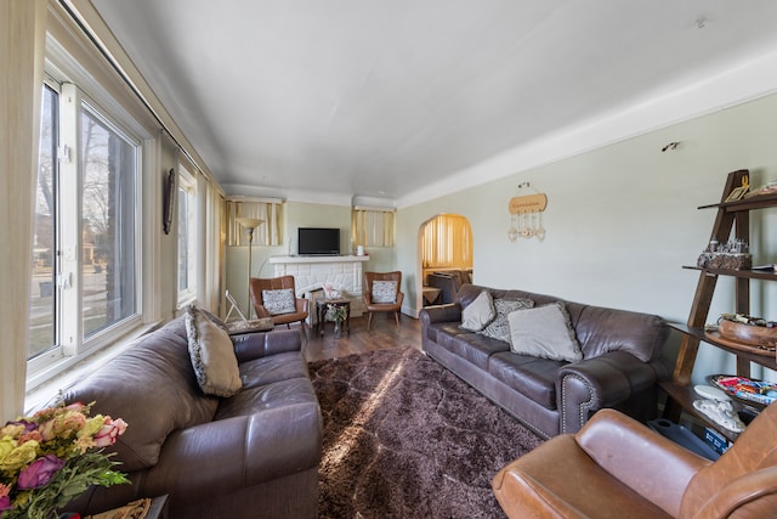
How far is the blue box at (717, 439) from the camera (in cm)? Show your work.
Edges: (704, 431), (727, 450)
Actual size ~ 16.5 cm
Size in the image = sqrt((727 - 704)**2 + (450 - 431)**2) = 30 px
Focal length ~ 260 px
Distance from the camera = focal length * actual size / size in the image = 260 * 16.5 / 30 = 143.0 cm
